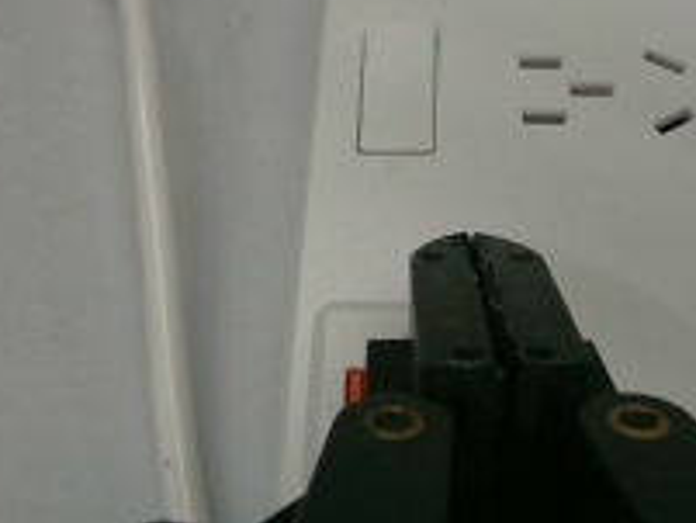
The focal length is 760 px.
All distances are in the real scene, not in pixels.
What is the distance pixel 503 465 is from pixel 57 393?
0.318ft

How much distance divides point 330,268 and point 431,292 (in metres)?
0.038

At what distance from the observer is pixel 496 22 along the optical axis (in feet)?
0.470

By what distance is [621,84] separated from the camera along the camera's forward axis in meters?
0.135

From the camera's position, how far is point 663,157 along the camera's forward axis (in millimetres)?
127

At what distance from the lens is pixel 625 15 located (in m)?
0.142

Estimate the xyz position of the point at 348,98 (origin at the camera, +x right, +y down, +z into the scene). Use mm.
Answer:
(0, -30, 138)

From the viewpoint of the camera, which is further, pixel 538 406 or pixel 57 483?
pixel 57 483

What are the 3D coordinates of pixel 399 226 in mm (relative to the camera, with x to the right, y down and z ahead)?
(9, -6, 126)

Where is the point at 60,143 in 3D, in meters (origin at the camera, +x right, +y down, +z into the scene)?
(-0.063, -0.026, 0.169)

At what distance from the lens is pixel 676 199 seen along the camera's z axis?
124 millimetres

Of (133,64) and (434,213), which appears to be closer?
(434,213)

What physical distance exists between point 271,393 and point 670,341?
7.0 cm

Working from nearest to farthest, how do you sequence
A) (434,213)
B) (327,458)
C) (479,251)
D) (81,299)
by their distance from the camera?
(327,458) → (479,251) → (434,213) → (81,299)

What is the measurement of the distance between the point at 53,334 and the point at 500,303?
99 millimetres

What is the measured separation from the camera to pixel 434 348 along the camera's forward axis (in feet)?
0.252

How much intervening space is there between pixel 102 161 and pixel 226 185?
0.094 ft

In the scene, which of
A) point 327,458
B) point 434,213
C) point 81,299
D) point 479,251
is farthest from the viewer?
point 81,299

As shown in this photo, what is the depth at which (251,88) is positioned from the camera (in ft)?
0.565

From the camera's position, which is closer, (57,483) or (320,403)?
(320,403)

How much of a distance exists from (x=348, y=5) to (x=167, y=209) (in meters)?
0.053

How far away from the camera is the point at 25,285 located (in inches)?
6.07

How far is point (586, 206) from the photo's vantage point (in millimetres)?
125
